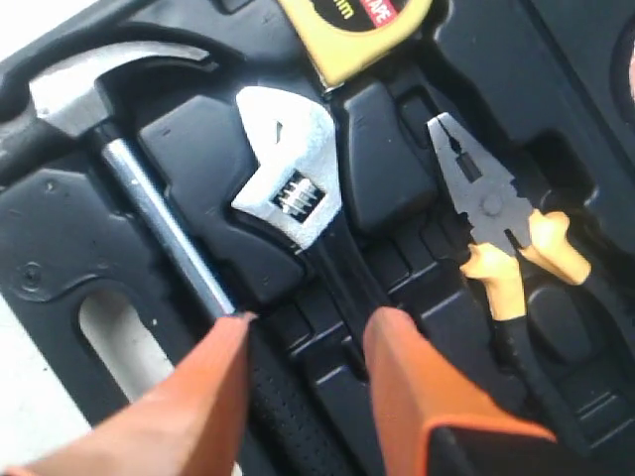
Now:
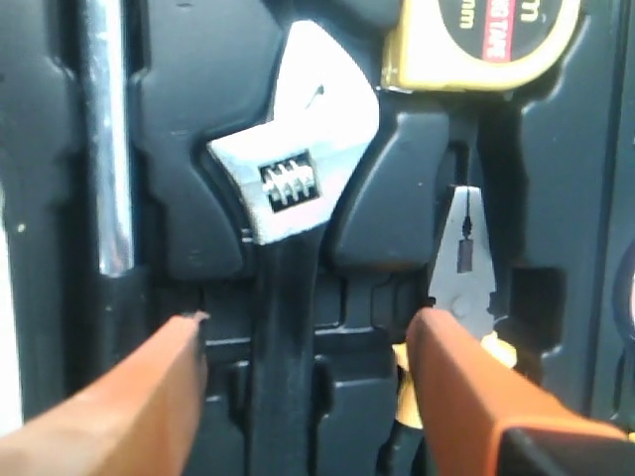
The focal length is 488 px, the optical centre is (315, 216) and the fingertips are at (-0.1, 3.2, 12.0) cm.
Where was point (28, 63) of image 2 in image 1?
[103, 225]
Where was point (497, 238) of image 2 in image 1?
[487, 138]
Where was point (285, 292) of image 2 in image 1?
[342, 272]
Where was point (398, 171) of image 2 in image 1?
[368, 141]
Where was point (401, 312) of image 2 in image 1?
[454, 237]
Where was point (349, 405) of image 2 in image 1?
[441, 326]
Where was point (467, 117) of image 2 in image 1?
[405, 67]
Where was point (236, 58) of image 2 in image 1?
[215, 141]
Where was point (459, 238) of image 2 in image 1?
[454, 157]
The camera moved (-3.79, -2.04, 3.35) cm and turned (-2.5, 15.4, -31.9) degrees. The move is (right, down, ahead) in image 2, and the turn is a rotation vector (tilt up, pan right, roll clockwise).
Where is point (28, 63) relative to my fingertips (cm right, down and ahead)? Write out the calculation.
In image 1: (103, 225)
Lens distortion: small
Without the rotation = (103, 225) rotated by (2.5, -15.4, 31.9) degrees = (-32, 31)
Disparity in x = -32 − 28 = -60 px
Pixels from centre = -32 − 315 = -347 px
Depth = (focal length × move right − pixels from centre × move ahead) ÷ disparity = (488 × (-3.79) − (-347) × 3.35) ÷ (-60) = (-1849.52 − (-1162.45)) ÷ (-60) = -687.07 ÷ (-60) = 11.5 cm
Right of the camera = (x − centre x) × depth ÷ focal length = (28 − 315) × 11.5 ÷ 488 = -6.8 cm
Down from the camera = (y − centre y) × depth ÷ focal length = (63 − 216) × 11.5 ÷ 488 = -3.6 cm
From the fingertips = (right, down, depth) − fingertips = (-6.8, -3.6, 11.5) − (-0.1, 3.2, 12.0) = (-6.7, -6.8, -0.5) cm
If I closed now, would that point be between the fingertips? no
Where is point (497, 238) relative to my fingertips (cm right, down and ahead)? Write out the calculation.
In image 1: (487, 138)
Lens distortion: small
Without the rotation = (487, 138) rotated by (2.5, -15.4, 31.9) degrees = (375, 185)
Disparity in x = 375 − 497 = -122 px
Pixels from centre = 375 − 315 = 60 px
Depth = (focal length × move right − pixels from centre × move ahead) ÷ disparity = (488 × (-3.79) − 60 × 3.35) ÷ (-122) = (-1849.52 − 201) ÷ (-122) = -2050.52 ÷ (-122) = 16.8 cm
Right of the camera = (x − centre x) × depth ÷ focal length = (497 − 315) × 16.8 ÷ 488 = 6.3 cm
Down from the camera = (y − centre y) × depth ÷ focal length = (238 − 216) × 16.8 ÷ 488 = 0.8 cm
From the fingertips = (right, down, depth) − fingertips = (6.3, 0.8, 16.8) − (-0.1, 3.2, 12.0) = (6.4, -2.4, 4.8) cm
If I closed now, would that point be between the fingertips? no
